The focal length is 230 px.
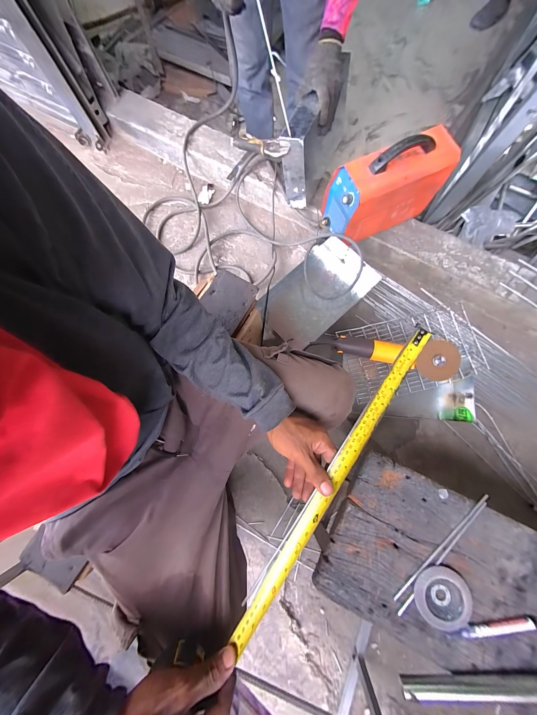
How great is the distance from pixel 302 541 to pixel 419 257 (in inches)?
35.60

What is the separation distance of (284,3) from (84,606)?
183.6 cm

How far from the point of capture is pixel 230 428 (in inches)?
14.89

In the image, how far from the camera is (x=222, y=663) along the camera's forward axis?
270 mm

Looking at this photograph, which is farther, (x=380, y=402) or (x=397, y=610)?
(x=397, y=610)

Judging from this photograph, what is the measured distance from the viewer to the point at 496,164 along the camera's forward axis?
1.132 metres

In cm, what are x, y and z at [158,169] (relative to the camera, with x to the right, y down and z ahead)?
(-48.9, -83.9, 100.5)

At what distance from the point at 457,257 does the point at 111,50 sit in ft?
8.368

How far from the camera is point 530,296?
0.738 m

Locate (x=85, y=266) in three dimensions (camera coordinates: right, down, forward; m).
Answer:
(-0.148, -0.073, 0.182)

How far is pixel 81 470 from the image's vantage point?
0.199 m

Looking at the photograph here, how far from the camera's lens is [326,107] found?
24.69 inches

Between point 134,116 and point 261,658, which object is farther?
point 134,116

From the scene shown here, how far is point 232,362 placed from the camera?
0.323 meters

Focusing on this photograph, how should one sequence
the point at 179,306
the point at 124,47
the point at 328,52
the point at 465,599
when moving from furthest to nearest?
the point at 124,47 > the point at 328,52 > the point at 465,599 > the point at 179,306

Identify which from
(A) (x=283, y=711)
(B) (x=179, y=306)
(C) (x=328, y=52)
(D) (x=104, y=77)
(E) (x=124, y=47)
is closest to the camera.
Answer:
(B) (x=179, y=306)

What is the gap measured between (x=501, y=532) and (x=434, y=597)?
15.2cm

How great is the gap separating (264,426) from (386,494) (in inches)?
10.16

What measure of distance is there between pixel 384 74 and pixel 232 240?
70.53 inches

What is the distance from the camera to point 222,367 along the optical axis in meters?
0.320

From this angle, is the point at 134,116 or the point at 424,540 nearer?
the point at 424,540

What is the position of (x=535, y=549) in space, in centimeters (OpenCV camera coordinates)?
(42.6, 30.6, 36.0)

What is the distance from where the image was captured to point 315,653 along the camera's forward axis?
67.7cm
